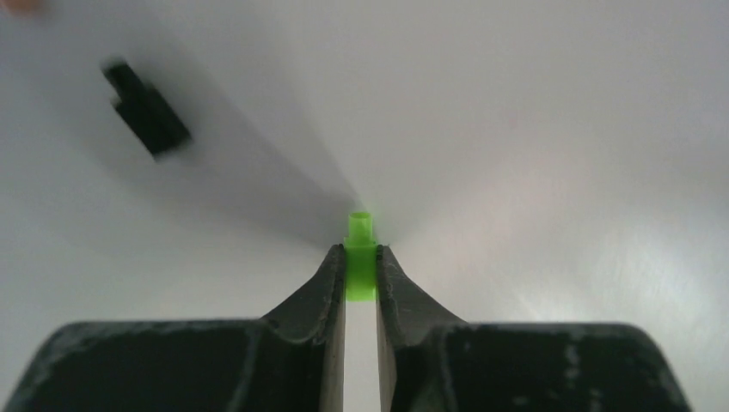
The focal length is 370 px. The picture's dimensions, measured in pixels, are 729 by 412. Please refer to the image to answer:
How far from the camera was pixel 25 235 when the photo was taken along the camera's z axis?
151 millimetres

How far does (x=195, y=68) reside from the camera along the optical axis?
129mm

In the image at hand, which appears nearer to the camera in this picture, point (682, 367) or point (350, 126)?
point (350, 126)

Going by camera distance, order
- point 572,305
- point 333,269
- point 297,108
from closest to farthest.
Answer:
point 333,269 → point 297,108 → point 572,305

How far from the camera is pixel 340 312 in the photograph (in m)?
0.081

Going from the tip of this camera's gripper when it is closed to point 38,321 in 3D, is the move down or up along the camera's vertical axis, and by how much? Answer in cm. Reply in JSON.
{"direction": "down", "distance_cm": 3.4}

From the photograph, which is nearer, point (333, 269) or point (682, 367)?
point (333, 269)

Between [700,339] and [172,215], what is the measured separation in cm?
24.2

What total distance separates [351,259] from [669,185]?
0.423 feet

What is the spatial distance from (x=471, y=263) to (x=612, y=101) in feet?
0.263

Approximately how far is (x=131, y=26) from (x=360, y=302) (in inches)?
5.29

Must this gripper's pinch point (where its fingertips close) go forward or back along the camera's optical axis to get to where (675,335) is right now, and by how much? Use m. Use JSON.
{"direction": "forward", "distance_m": 0.021}

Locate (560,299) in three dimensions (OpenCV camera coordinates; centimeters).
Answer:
(8.6, 4.1, 16.3)

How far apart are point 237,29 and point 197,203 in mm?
67

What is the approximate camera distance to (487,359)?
3.2cm

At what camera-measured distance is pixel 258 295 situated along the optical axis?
6.33 inches

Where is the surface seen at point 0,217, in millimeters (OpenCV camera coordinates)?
(-147, 4, 148)

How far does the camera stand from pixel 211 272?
15.7cm

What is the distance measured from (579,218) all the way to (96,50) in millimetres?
191

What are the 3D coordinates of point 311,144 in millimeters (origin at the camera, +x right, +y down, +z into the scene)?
(-20, -24, 138)

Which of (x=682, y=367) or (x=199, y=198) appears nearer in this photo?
(x=199, y=198)

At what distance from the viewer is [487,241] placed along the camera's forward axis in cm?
15.2

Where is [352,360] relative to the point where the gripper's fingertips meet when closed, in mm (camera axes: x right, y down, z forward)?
(-5, 54, 24)

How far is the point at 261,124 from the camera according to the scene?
136mm

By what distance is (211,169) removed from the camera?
5.57 inches

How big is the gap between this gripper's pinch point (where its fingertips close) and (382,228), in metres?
0.012

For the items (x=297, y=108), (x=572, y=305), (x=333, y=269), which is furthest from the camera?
(x=572, y=305)
